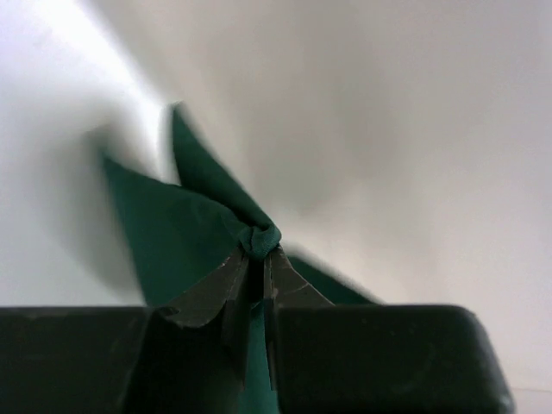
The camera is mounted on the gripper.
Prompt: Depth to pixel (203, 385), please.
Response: Around 58 millimeters

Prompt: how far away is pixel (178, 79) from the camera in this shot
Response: Around 465 millimeters

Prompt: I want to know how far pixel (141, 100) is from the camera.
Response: Around 469 millimeters

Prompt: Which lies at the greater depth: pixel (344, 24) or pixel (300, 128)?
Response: Pixel (300, 128)

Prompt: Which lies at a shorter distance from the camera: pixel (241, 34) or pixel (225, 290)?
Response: Pixel (225, 290)

